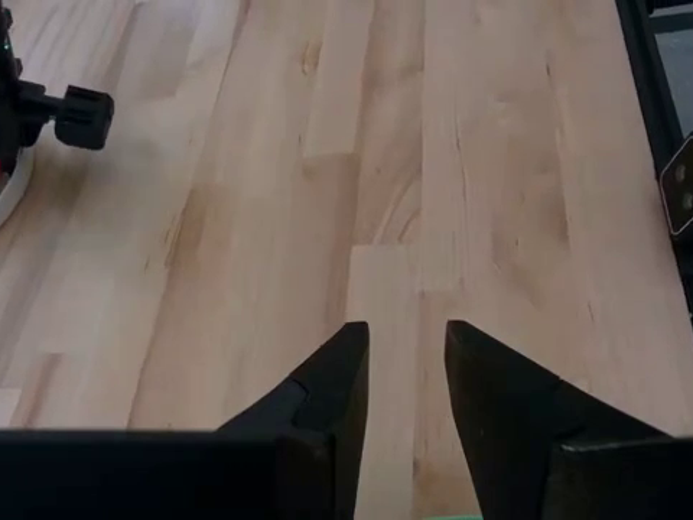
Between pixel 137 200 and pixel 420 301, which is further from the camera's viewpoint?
pixel 137 200

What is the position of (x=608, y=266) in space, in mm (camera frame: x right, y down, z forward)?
(160, 4, 276)

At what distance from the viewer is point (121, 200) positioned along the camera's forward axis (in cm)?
40.3

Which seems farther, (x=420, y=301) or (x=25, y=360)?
(x=25, y=360)

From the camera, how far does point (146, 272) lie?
0.361m

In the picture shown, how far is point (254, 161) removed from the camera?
0.386m

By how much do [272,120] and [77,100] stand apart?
0.154 m

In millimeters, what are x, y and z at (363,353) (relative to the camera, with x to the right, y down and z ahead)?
(3, 17, 85)

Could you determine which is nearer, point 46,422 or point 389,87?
point 46,422

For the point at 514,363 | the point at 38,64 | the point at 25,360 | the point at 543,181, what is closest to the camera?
the point at 514,363

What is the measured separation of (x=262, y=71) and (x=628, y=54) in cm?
30.6

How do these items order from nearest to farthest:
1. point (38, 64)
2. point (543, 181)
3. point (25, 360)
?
point (543, 181), point (25, 360), point (38, 64)

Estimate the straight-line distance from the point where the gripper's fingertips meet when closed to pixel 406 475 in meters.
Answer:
0.180

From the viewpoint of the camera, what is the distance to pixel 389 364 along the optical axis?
28.6cm

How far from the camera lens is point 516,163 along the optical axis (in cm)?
32.4

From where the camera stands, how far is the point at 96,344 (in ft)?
1.128

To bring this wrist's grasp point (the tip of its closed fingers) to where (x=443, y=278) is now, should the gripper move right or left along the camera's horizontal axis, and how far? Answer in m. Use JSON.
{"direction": "right", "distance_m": 0.047}

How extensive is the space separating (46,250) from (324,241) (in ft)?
0.787

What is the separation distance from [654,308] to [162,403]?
0.311m

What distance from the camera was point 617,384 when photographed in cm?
24.9

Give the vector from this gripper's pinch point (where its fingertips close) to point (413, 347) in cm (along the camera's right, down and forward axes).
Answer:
(2.6, 3.4, 17.9)

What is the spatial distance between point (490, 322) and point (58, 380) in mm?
300

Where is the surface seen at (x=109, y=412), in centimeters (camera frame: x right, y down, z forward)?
(-15.8, 10.2, 31.7)

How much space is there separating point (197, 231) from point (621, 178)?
1.005 feet

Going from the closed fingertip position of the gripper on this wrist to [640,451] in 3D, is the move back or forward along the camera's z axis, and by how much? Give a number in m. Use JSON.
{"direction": "back", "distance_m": 0.067}

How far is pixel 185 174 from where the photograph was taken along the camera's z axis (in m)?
0.398

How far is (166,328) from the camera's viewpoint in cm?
33.5
